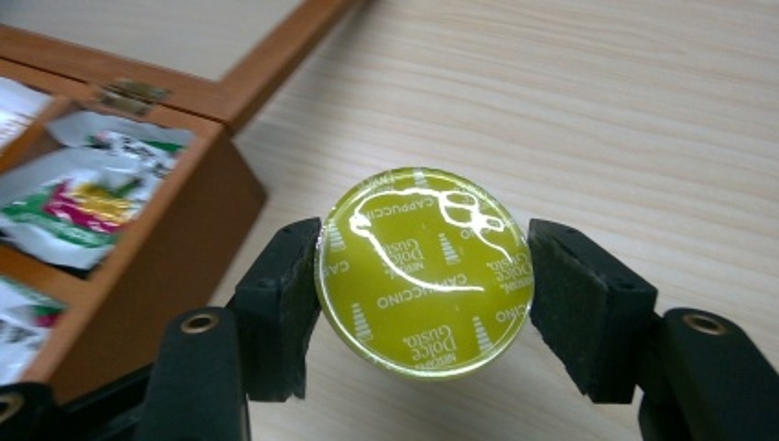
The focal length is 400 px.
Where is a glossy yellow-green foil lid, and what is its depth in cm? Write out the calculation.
Location: (425, 271)
Edge pixels: (316, 272), (531, 272)
Size in the image = 531 - 316 = 215 px
True size ≈ 4.6 cm
Depth = focal length · true size / size in the image = 400 · 4.6 / 215 = 8.6 cm
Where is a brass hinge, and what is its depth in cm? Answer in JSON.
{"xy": [131, 96], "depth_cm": 14.7}
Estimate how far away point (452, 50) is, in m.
0.22
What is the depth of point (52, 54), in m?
0.16
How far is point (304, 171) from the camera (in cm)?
18.9
